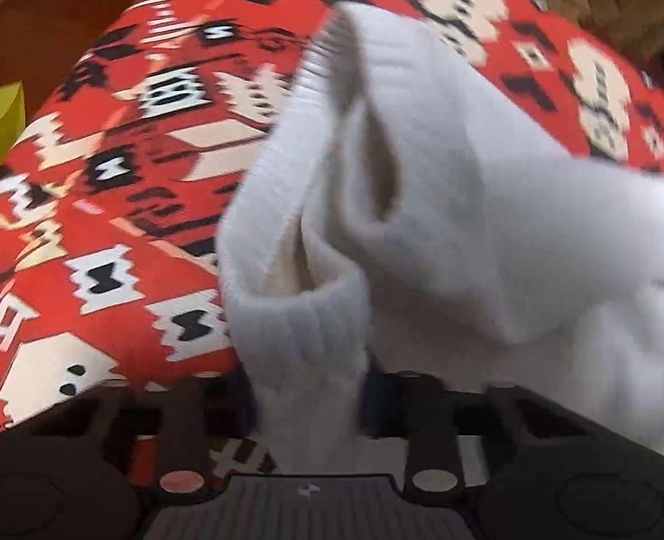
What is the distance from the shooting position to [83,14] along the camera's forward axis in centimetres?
82.2

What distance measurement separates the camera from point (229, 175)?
191 mm

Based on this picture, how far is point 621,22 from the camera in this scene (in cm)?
109.5

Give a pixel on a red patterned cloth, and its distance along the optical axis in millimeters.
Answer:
(125, 176), 181 millimeters

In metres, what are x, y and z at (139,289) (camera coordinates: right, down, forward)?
(-0.082, 0.009, 0.168)

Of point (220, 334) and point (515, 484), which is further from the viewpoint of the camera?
point (220, 334)

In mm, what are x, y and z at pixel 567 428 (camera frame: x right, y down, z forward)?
(48, 33, 73)

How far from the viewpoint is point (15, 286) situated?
0.156 meters

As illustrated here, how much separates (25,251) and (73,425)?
13.4 cm

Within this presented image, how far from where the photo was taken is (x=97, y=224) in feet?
0.565

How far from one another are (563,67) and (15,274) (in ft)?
1.237

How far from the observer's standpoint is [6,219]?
0.536 feet

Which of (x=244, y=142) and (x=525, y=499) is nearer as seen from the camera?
(x=525, y=499)

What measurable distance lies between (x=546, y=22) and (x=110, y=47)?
33.1 centimetres

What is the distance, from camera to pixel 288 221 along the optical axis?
154 mm

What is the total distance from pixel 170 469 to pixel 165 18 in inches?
9.98

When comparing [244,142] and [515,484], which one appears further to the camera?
[244,142]

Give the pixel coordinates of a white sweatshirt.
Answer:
(512, 224)

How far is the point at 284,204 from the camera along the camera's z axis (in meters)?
0.157
